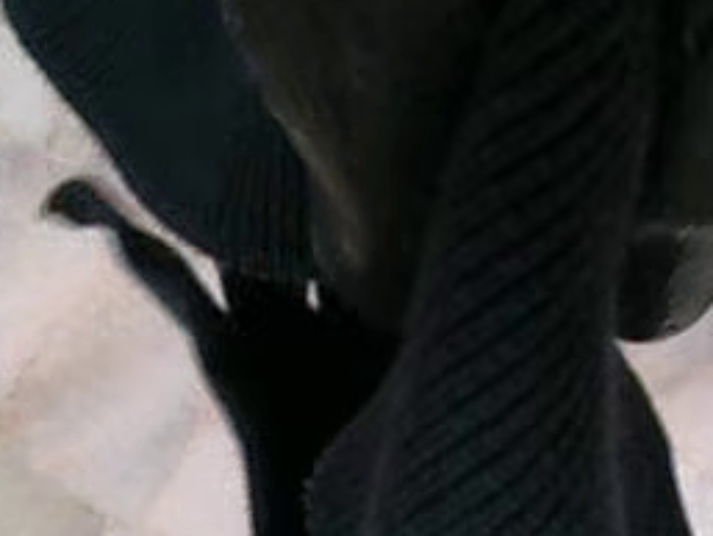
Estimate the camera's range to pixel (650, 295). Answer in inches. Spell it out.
Three inches.
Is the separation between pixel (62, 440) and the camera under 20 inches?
No.
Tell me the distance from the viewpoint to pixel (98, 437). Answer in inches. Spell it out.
Thirty-six inches.
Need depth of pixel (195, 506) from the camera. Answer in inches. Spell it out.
Thirty-six inches.
